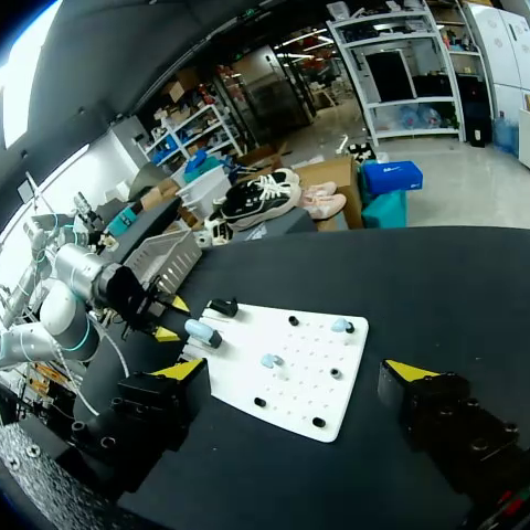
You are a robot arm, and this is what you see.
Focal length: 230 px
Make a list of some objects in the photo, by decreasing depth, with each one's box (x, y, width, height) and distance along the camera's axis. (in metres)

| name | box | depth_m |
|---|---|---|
| cardboard box | [140, 178, 40, 33] | 2.015 |
| blue box | [363, 161, 60, 33] | 1.138 |
| cardboard box | [296, 156, 67, 74] | 1.118 |
| pink sneaker | [303, 181, 34, 18] | 0.977 |
| pink sneaker | [301, 194, 46, 26] | 0.886 |
| black sneaker | [226, 168, 73, 30] | 0.837 |
| black sneaker | [221, 176, 80, 55] | 0.774 |
| white plastic basket | [124, 230, 78, 65] | 0.515 |
| white pegboard | [183, 304, 186, 139] | 0.276 |

